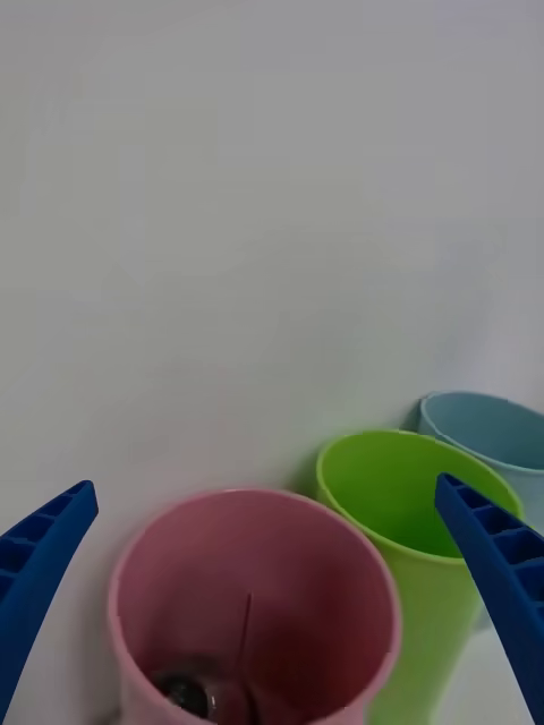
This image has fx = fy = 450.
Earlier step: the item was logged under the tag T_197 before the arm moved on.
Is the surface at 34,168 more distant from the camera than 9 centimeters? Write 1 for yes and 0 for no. 1
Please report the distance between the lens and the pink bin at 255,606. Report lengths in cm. ~35.4 centimeters.
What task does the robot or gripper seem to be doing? It seems to be placing items into, or picking them out of, a row of colored containers.
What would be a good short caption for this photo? Three colorful cups in front of a gripper
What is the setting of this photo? The scene is a pale surface beside a plain whitish wall.
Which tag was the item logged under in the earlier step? The item was logged under the tag T_197.
